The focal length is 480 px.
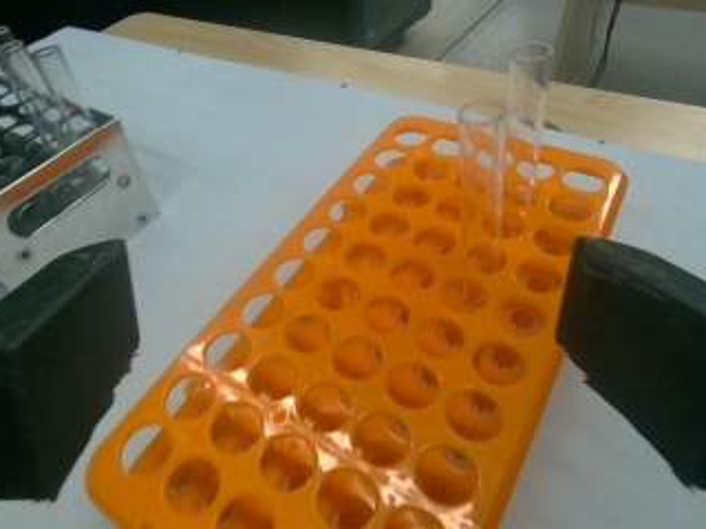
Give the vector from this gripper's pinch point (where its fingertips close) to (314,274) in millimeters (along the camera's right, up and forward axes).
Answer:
(-16, 2, 93)

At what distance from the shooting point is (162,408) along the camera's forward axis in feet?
0.549

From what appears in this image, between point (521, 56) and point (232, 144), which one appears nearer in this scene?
point (521, 56)

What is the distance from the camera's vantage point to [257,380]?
0.175m

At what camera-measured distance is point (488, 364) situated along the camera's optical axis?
176 millimetres

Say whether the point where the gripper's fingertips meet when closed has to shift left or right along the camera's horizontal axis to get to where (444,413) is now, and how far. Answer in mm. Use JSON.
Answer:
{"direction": "right", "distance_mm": 31}

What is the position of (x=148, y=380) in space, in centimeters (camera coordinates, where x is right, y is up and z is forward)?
(-10.2, -5.8, 23.1)

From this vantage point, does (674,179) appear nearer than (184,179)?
Yes

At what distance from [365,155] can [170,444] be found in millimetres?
171

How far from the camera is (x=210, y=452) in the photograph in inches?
6.15

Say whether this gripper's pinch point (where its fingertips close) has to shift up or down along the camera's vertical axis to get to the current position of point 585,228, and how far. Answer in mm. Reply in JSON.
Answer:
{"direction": "up", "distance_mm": 22}

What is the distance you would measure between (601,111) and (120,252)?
403 millimetres

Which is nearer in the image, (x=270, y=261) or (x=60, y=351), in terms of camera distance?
(x=60, y=351)

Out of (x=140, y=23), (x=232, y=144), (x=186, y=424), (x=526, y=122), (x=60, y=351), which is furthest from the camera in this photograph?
(x=140, y=23)

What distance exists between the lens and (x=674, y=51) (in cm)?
170.1

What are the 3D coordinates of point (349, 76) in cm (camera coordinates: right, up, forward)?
(-0.4, 18.1, 46.0)

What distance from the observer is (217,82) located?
0.430 m

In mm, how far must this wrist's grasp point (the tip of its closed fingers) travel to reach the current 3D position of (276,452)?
75

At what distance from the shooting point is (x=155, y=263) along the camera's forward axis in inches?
11.19

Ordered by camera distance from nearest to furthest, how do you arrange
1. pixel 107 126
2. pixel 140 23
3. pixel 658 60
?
pixel 107 126 → pixel 140 23 → pixel 658 60

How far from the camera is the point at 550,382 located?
0.559 feet

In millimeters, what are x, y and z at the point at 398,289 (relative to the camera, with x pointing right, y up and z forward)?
(18, -10, 198)

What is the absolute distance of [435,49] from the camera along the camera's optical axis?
1.896 meters

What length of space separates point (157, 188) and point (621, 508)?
12.45 inches

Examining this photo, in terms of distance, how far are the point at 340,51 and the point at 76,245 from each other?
0.343 meters

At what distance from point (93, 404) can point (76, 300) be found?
0.018 m

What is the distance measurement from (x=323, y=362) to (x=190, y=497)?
6.3cm
